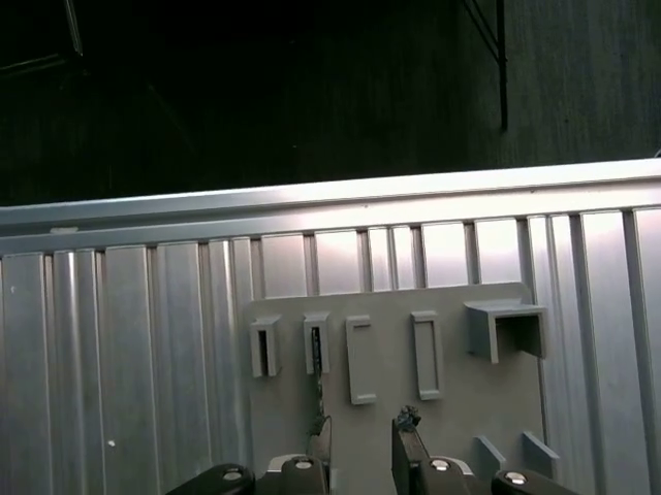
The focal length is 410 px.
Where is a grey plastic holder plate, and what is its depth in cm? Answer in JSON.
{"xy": [469, 397], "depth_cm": 29.4}
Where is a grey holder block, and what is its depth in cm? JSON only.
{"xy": [506, 327], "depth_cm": 29.5}
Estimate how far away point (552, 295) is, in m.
0.303
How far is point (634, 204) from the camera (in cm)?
30.4
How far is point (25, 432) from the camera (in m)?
0.301
